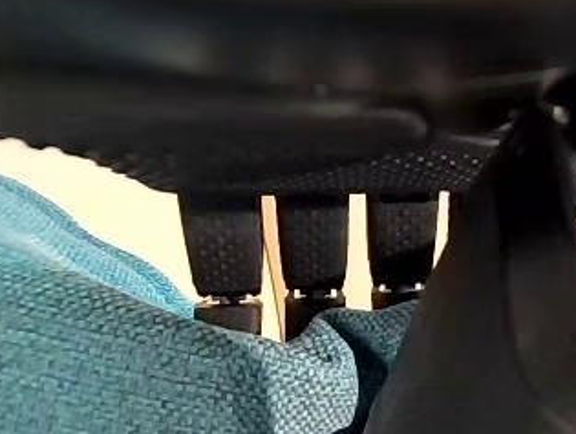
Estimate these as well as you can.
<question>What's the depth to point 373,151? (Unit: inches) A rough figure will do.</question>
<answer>The depth is 3 inches.</answer>
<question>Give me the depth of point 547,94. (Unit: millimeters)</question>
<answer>I'd say 65 millimeters.</answer>
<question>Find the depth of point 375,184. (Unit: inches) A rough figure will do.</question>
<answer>Estimated at 4 inches.</answer>
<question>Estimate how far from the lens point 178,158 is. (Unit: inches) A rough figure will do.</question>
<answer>Estimated at 3 inches.</answer>
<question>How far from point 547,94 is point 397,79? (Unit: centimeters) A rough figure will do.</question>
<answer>approx 2 centimeters</answer>
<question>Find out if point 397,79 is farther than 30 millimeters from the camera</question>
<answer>Yes.</answer>
